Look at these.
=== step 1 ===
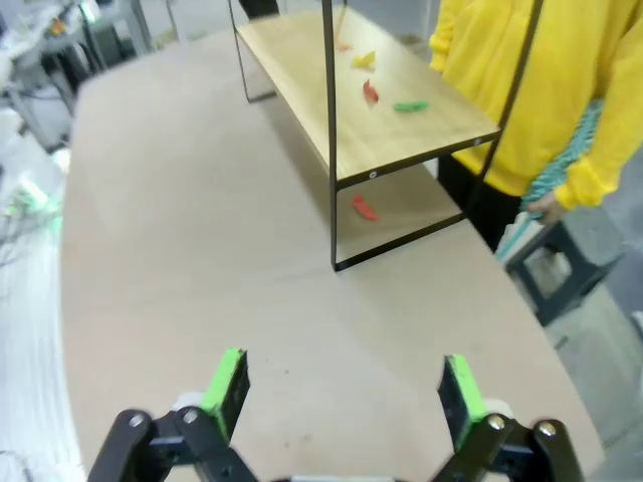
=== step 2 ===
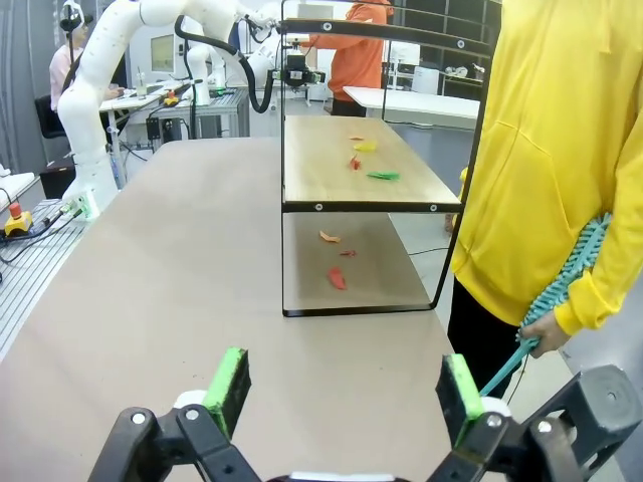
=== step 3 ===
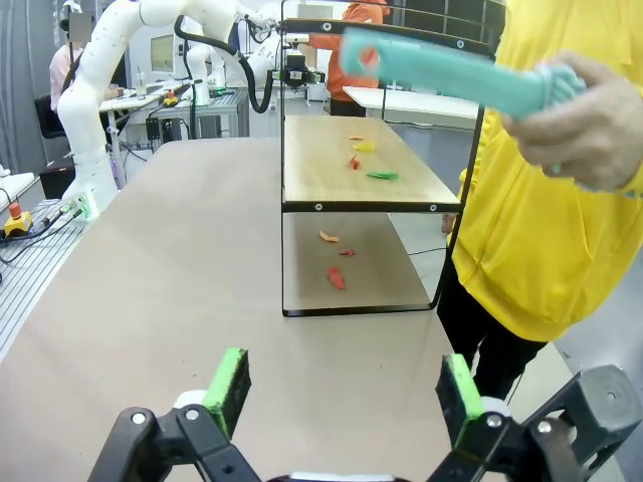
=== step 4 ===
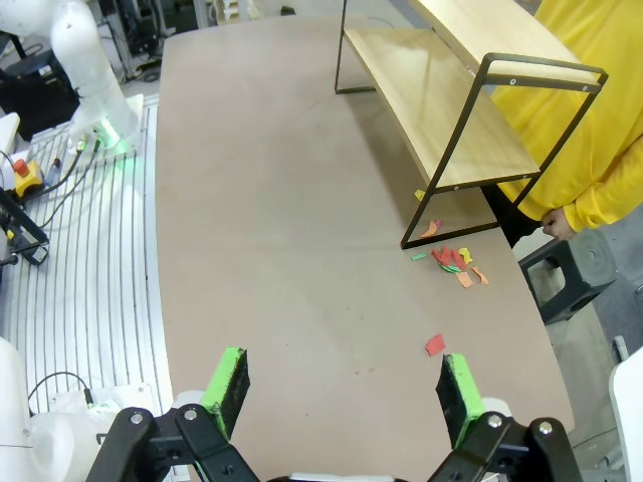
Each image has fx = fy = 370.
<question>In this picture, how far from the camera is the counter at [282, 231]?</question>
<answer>around 58.8 centimeters</answer>
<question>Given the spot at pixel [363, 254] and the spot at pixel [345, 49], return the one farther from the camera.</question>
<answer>the spot at pixel [345, 49]</answer>
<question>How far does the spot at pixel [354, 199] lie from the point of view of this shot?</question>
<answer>around 60.2 centimeters</answer>
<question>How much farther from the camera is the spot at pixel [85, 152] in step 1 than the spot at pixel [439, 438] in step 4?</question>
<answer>32.7 centimeters</answer>
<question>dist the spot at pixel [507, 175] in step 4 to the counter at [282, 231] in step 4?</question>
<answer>around 34.8 centimeters</answer>
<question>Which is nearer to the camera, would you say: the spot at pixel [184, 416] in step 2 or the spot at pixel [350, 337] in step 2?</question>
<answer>the spot at pixel [184, 416] in step 2</answer>
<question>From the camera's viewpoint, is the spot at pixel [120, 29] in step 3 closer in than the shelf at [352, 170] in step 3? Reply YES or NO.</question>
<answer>NO</answer>
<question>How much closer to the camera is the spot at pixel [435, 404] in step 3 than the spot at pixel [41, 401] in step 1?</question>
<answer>24.2 centimeters</answer>
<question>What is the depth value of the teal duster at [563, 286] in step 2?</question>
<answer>around 45.5 centimeters</answer>
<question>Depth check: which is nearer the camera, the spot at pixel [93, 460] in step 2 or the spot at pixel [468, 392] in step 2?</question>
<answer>the spot at pixel [468, 392] in step 2</answer>
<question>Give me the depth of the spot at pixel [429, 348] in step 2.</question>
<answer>around 38.3 centimeters</answer>
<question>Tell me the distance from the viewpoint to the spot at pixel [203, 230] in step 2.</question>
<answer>around 66.6 centimeters</answer>
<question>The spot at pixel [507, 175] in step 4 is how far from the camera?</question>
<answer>around 40.0 centimeters</answer>
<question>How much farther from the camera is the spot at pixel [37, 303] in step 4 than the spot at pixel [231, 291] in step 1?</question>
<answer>26.5 centimeters</answer>
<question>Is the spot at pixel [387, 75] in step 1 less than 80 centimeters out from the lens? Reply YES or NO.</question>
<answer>YES</answer>
